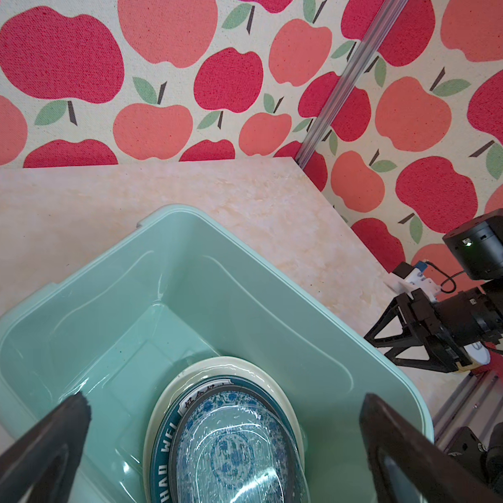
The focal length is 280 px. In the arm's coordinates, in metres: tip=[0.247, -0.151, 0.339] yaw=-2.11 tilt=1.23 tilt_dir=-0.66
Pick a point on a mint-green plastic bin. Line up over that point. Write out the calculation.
Mint-green plastic bin: pixel (180, 297)
Going straight down, the gripper lands at: (132, 486)
Error right in the picture: about 0.023 m
Error up in the picture: about 0.209 m
Picture right, in the arm's axes = (cos(yaw), sin(yaw)) = (cos(-2.11), sin(-2.11)) = (-0.513, -0.858)
Picture up, in the arm's axes = (-sin(yaw), cos(yaw)) = (0.858, -0.513)
Move = error right * picture right + error up * picture up = 0.023 * (-0.513, -0.858) + 0.209 * (0.858, -0.513) = (0.168, -0.127) m
Target = tip + move = (0.247, -0.151) + (0.168, -0.127) = (0.415, -0.278) m
Length of the move = sqrt(0.168^2 + (-0.127)^2) = 0.211 m
Lined up before moving (within 0.02 m)? 0.211 >= 0.02, so no
